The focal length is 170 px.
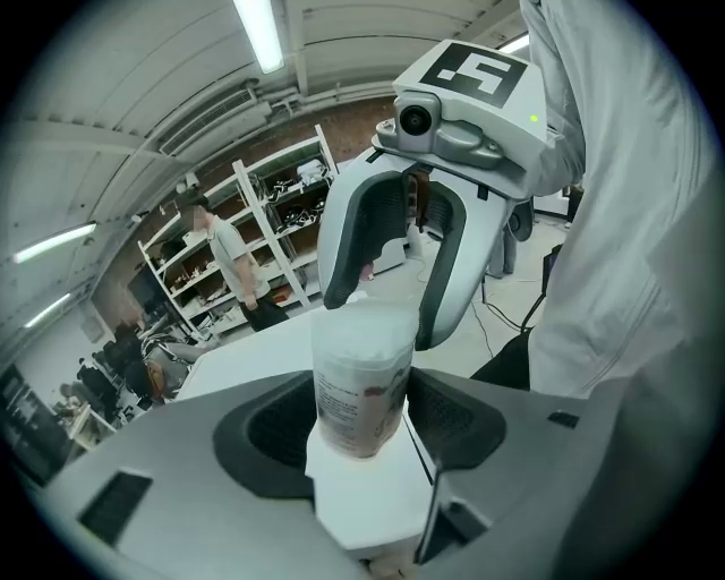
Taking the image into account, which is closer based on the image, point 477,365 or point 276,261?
point 477,365

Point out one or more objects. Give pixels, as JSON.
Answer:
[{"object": "printed label", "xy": [359, 384]}]

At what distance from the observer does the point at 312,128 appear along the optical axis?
7.289 feet

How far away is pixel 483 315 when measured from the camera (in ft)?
5.28

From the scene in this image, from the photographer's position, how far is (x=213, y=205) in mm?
2231

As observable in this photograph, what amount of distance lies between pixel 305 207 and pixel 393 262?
67.40 inches

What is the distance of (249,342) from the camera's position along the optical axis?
62.7 cm

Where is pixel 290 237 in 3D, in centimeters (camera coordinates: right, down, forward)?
(-127.7, -85.4, 284.0)

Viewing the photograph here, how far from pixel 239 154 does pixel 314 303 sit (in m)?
2.85

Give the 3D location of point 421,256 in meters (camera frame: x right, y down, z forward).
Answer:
(1.014, -0.516, 2.913)

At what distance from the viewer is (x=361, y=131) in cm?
241.7

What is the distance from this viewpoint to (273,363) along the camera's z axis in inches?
19.91

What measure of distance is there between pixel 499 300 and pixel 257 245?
3.06m

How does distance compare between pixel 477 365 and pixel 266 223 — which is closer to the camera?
pixel 477 365

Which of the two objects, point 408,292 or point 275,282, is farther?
point 275,282

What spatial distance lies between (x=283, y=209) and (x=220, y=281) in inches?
71.81

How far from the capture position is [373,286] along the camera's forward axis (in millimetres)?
2632

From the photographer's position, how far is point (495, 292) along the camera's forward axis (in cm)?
176.3
